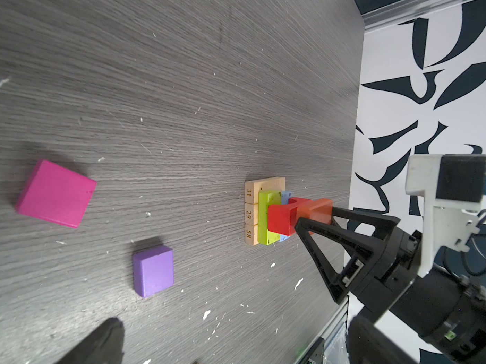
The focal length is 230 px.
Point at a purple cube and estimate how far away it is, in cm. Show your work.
Position in the image: (151, 262)
Endpoints: (133, 273), (173, 270)
Size in pixels = sqrt((173 - 133)**2 + (273 - 270)**2) = 40 px
True size ~ 3.1 cm
Distance = focal length * true size / size in pixels = 230 * 3.1 / 40 = 17.8 cm
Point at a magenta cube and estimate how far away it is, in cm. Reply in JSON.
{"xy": [54, 198], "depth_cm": 13.2}
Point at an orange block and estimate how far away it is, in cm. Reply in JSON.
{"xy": [315, 210], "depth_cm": 24.6}
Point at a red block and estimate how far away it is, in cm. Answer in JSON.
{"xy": [281, 213], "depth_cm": 26.3}
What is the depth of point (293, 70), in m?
0.35
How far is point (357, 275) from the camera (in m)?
0.19
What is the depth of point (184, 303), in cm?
23.1
